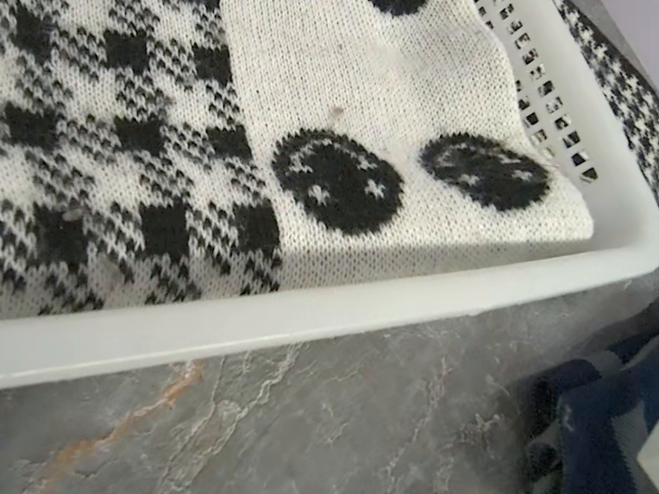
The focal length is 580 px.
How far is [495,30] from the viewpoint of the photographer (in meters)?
0.345

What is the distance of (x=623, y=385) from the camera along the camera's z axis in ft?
1.073

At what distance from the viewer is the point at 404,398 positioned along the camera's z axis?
12.12 inches

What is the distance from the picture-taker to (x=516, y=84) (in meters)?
0.337

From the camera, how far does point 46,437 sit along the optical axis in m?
0.209

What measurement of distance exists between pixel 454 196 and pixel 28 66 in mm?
185

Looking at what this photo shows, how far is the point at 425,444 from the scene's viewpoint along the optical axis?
303mm

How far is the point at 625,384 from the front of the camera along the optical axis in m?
0.330

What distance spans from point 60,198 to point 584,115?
26.1cm

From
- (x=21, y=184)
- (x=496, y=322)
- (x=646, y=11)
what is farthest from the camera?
(x=646, y=11)

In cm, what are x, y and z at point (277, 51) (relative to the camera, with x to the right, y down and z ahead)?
(-2.7, -9.2, 28.3)

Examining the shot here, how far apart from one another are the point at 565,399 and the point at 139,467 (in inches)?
8.09

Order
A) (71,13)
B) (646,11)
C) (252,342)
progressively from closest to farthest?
(252,342) < (71,13) < (646,11)

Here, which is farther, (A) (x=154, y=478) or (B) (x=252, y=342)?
(A) (x=154, y=478)

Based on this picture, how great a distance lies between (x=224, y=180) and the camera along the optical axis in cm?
22.6

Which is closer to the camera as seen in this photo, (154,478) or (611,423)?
(154,478)

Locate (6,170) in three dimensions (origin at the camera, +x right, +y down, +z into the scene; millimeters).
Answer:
(-106, -24, 178)

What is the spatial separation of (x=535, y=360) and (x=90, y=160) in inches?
11.38

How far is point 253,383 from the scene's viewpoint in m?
0.264

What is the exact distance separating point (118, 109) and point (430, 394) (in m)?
0.208

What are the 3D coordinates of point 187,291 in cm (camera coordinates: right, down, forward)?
(-5.1, 1.5, 20.4)

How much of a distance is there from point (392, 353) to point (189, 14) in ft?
0.625
